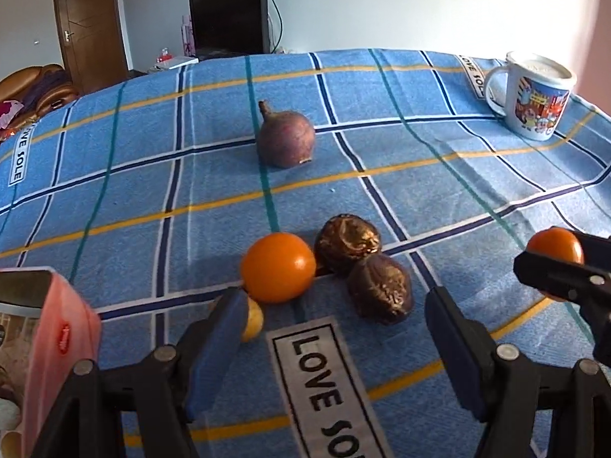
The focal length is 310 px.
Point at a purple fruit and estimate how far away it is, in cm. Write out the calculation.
Location: (287, 135)
Opposite edges: (284, 168), (287, 110)
Size in the image = sqrt((287 - 284)**2 + (168 - 110)**2) = 58 px
Physical size ~ 4.6 cm
Distance from the camera = focal length * physical size / size in the image = 310 * 4.6 / 58 = 24.6 cm
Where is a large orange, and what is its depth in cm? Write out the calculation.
Location: (278, 268)
Opposite edges: (243, 282), (312, 252)
Size in the image = sqrt((312 - 243)**2 + (282 - 252)**2) = 75 px
Physical size ~ 3.8 cm
Distance from the camera = focal length * physical size / size in the image = 310 * 3.8 / 75 = 15.7 cm
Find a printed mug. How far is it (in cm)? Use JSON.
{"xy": [539, 88], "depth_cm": 27.5}
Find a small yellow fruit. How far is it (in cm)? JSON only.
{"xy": [256, 325], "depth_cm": 13.3}
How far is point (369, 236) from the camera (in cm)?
16.6
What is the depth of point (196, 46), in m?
1.68
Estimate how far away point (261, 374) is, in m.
0.13
